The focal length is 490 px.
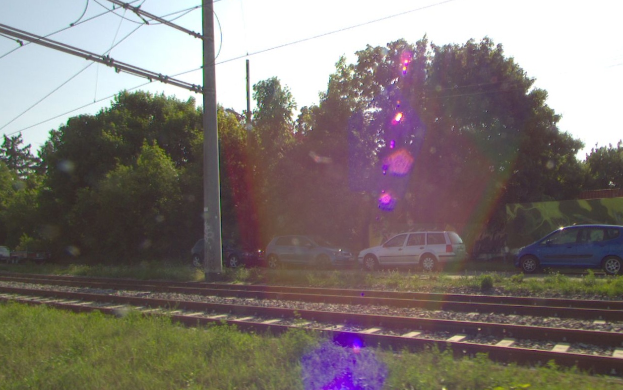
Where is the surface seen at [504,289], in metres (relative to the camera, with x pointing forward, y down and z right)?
(9.97, 1.94, 4.15)

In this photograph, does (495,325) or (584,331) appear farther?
(495,325)

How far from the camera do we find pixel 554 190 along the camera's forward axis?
41.2 m

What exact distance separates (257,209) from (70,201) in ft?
68.6

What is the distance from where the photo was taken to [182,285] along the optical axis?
15275 millimetres

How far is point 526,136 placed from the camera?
100 ft

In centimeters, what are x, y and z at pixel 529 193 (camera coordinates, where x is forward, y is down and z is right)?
(3243, -14, 1513)

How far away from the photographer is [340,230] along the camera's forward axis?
28192mm

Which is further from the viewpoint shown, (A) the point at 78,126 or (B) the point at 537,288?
(A) the point at 78,126

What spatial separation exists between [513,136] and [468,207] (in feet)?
21.4

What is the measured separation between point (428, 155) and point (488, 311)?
27245 millimetres

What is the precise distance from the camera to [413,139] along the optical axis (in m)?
33.9

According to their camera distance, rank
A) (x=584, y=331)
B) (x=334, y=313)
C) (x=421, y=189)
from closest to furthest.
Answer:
(x=584, y=331), (x=334, y=313), (x=421, y=189)

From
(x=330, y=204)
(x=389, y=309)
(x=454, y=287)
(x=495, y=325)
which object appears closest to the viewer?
(x=495, y=325)

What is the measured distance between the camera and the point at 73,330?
19.7 feet

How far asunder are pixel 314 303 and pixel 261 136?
18.2m

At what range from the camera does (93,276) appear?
18.7m

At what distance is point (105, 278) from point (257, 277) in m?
6.47

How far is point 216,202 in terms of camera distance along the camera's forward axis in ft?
53.4

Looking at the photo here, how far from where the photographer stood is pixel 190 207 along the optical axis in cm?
2816

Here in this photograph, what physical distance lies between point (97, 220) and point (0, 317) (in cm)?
2929

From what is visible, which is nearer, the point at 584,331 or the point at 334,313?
the point at 584,331

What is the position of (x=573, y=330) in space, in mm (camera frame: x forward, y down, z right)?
(6061, 1728, 3499)
